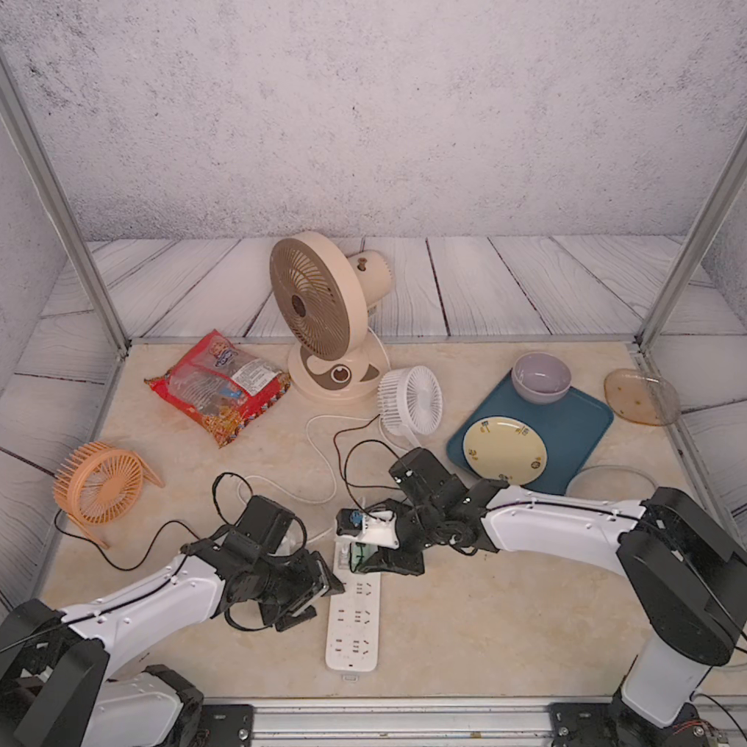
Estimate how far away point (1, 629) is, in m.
0.447
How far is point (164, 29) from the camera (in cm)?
81.2
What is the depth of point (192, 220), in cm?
104.8
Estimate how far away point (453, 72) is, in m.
0.860
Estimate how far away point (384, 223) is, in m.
1.059
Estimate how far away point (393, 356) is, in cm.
120.4
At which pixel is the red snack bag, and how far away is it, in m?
(222, 384), 1.077 m
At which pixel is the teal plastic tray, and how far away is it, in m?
(573, 426), 1.076 m
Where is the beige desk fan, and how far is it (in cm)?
(323, 298), 93.3 cm
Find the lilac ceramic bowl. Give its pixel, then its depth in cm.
(537, 378), 111.8 cm
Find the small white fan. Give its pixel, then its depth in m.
(410, 401), 0.985 m
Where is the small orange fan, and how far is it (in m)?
(93, 483), 0.882 m
